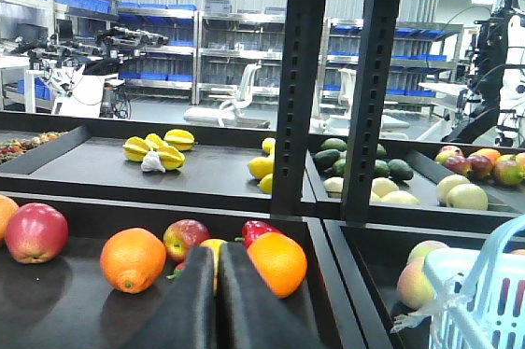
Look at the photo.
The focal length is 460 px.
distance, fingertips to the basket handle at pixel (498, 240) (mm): 348
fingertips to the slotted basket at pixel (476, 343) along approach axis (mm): 186
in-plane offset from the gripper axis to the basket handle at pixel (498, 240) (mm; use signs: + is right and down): 233, 128
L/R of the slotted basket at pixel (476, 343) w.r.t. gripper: right
